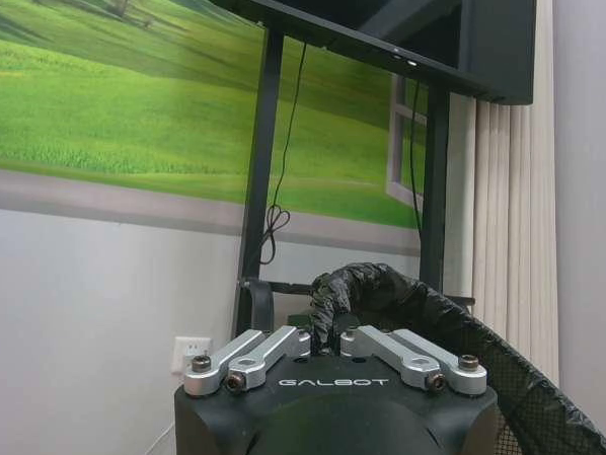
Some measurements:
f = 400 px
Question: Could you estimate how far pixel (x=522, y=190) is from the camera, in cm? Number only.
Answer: 121.2

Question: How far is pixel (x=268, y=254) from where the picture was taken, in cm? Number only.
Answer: 104.9

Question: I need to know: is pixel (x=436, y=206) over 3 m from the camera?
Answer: No

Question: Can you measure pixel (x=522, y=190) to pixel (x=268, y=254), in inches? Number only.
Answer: 31.3

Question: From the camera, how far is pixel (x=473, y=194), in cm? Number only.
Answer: 115.0

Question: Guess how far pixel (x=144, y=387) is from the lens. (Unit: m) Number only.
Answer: 0.908

